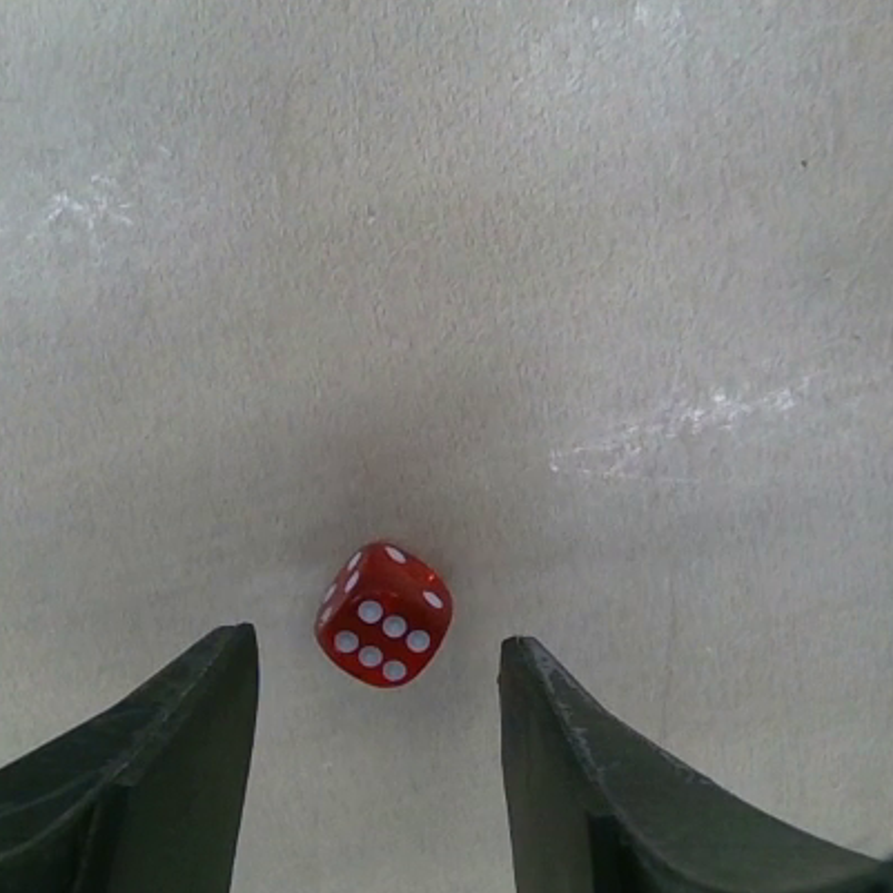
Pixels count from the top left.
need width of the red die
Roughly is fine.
Close to 2 centimeters.

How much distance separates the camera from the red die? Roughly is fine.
16 centimeters.

